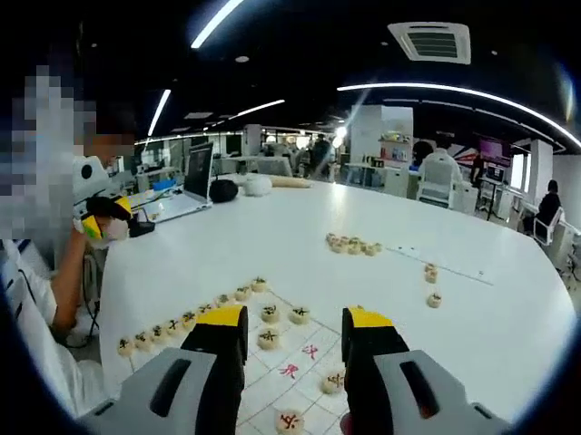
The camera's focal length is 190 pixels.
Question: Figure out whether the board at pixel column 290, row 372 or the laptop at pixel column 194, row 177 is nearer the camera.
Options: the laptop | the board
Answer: the board

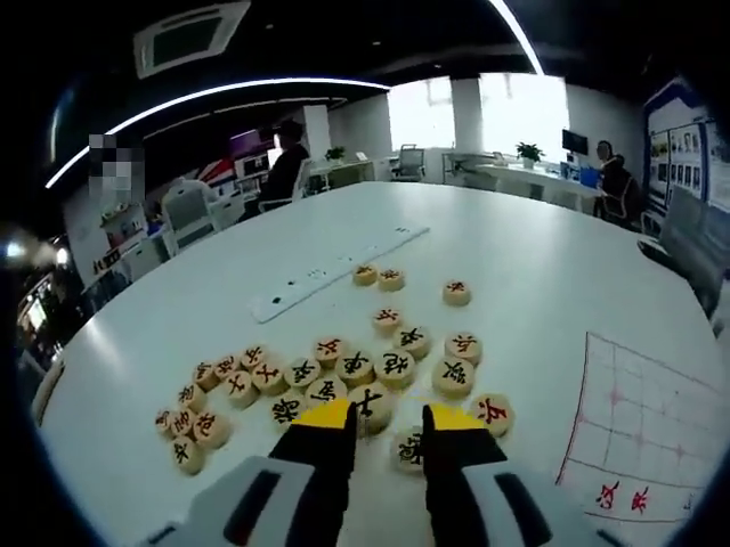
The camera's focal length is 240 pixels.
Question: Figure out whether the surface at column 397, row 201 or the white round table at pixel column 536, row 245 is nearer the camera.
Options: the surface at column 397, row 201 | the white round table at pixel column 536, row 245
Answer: the white round table at pixel column 536, row 245

